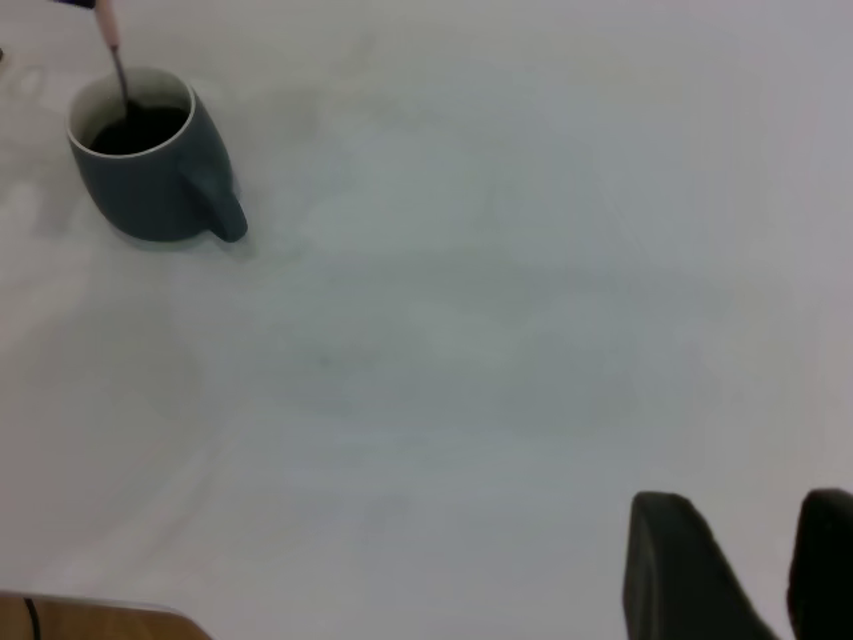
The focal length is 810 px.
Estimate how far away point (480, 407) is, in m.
0.515
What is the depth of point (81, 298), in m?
0.555
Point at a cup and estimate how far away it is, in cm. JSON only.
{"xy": [147, 194], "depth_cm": 52.5}
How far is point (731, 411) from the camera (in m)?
0.514
